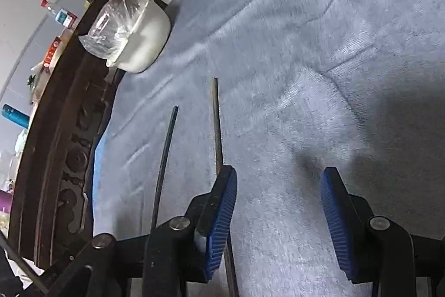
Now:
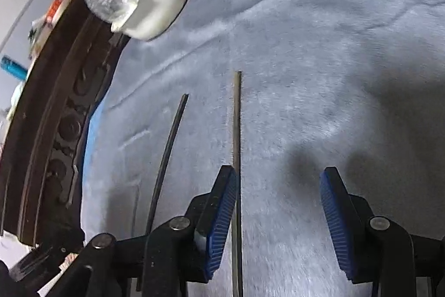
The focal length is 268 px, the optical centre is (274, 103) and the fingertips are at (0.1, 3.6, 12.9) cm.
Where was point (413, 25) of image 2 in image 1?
[337, 11]
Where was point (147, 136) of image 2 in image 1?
[147, 149]
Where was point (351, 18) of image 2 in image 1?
[293, 18]
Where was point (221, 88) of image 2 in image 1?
[203, 94]
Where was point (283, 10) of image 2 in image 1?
[245, 24]
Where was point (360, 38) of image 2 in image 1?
[300, 31]
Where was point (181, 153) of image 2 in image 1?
[176, 154]
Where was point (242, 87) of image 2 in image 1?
[218, 90]
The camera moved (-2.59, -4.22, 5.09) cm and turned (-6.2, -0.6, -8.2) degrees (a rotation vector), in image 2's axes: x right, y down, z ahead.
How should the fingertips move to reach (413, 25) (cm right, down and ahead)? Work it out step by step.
Same point in image 1: (337, 11)
Lens distortion: too large to triangulate
Estimated depth ≈ 16.8 cm
Right of the camera ≈ 10.0 cm
Down from the camera ≈ -5.6 cm
Offset = (right, down, depth) - fingertips = (10.0, -5.6, 16.8) - (0.1, 3.6, 12.9) = (9.9, -9.2, 3.9) cm
If I closed now, would that point be between the fingertips? no
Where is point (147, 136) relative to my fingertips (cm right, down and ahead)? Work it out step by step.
Same point in image 1: (147, 149)
Lens distortion: noticeable, but triangulation still works here
Without the rotation = (147, 149) rotated by (6.2, 0.6, 8.2) degrees = (148, 101)
Disparity in y = 101 - 136 = -35 px
Pixels from centre = 101 - 103 = -2 px
Depth = (focal length × move down - pixels from centre × move ahead) / disparity = (268 × (-4.22) - (-2) × 5.09) / (-35) = (-1130.96 - (-10.18)) / (-35) = -1120.78 / (-35) = 32.0 cm
Right of the camera ≈ -16.6 cm
Down from the camera ≈ 4.3 cm
Offset = (right, down, depth) - fingertips = (-16.6, 4.3, 32.0) - (0.1, 3.6, 12.9) = (-16.7, 0.7, 19.1) cm
If I closed now, would that point be between the fingertips? no
